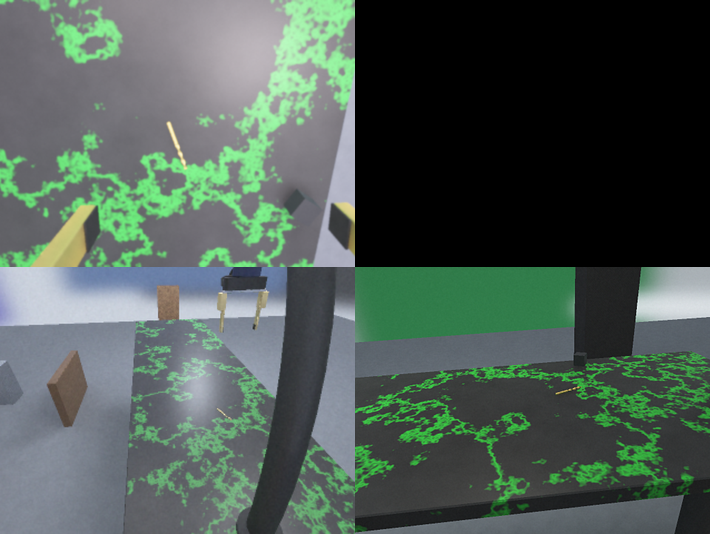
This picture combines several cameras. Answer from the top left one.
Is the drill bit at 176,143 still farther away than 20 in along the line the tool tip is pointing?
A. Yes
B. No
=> B.
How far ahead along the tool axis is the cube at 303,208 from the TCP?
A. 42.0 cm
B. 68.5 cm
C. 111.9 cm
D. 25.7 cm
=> D.
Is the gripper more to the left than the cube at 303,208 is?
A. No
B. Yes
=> B.
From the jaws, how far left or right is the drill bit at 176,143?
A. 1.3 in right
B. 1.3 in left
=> B.
